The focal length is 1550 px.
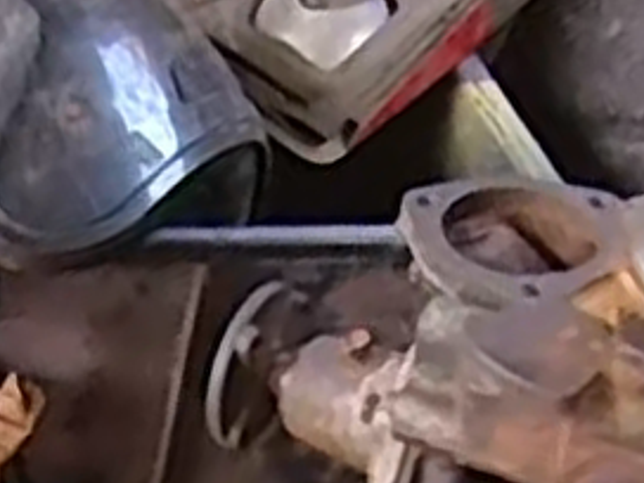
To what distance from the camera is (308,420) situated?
59.3 centimetres

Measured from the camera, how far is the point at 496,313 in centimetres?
48.9

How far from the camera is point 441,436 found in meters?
0.486

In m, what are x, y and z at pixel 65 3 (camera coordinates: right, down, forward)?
(-0.134, -0.124, 0.802)

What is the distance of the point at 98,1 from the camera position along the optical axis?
0.816 meters

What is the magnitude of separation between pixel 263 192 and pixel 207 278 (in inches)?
3.87

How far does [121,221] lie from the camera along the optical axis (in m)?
0.745

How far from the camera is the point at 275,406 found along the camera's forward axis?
0.611 meters

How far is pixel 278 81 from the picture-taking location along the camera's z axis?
0.919 metres

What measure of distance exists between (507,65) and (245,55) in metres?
0.226

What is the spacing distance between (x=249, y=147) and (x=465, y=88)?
17.0 cm

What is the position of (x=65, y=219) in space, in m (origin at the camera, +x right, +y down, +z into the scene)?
(-0.120, -0.011, 0.725)

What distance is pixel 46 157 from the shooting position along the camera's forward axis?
0.737 metres

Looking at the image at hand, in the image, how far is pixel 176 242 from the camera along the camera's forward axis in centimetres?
77.5

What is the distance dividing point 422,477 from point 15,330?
0.333 meters

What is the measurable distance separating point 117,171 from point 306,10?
0.229m

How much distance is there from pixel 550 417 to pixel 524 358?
0.020 m

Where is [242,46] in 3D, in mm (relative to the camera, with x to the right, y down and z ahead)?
(-48, -117, 926)
